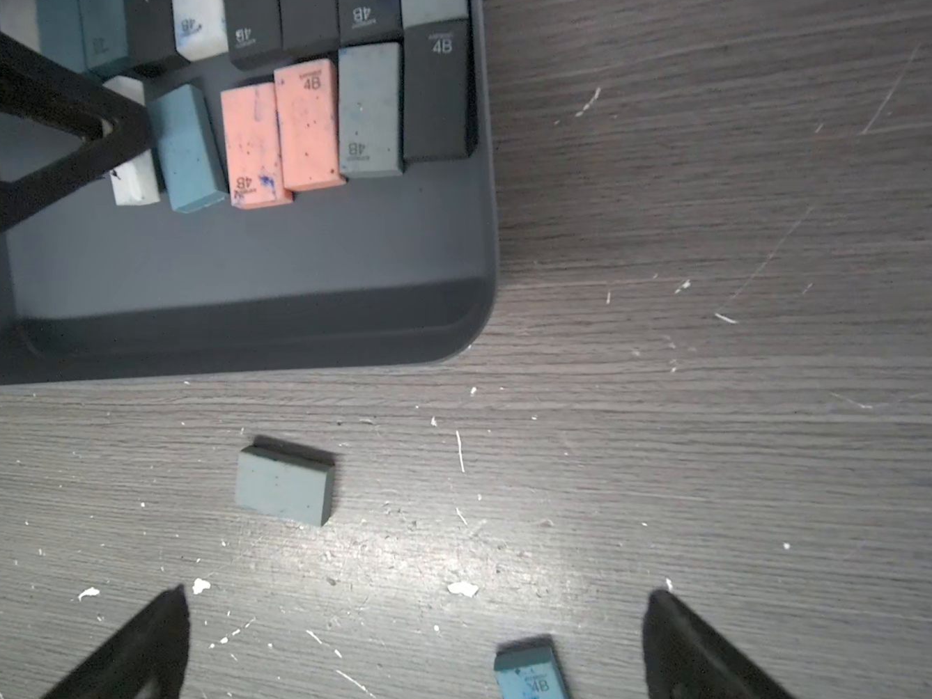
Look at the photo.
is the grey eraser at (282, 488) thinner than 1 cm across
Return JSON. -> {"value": false}
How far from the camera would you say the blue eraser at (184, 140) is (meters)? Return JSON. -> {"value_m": 0.205}
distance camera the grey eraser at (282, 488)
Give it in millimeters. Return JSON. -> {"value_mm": 214}
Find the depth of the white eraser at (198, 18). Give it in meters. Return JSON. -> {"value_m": 0.199}
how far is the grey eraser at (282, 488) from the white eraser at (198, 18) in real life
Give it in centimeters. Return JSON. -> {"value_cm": 19.4}
